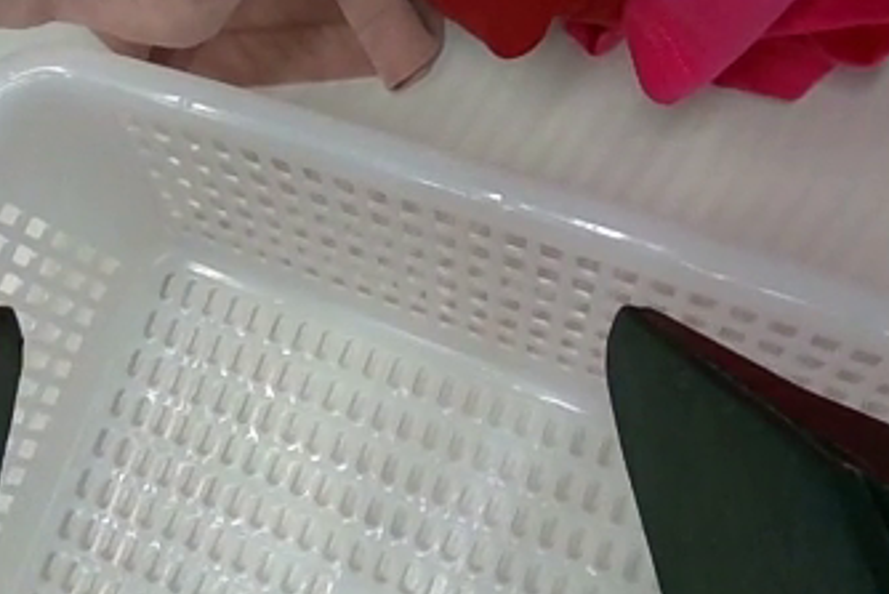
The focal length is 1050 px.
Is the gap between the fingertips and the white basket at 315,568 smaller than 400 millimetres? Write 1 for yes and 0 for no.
1
